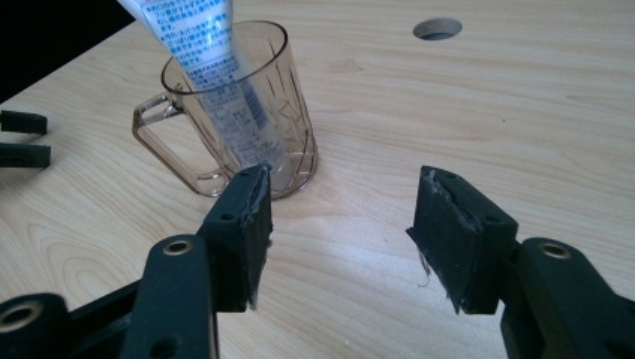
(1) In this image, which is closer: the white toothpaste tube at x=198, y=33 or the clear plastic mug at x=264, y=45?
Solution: the white toothpaste tube
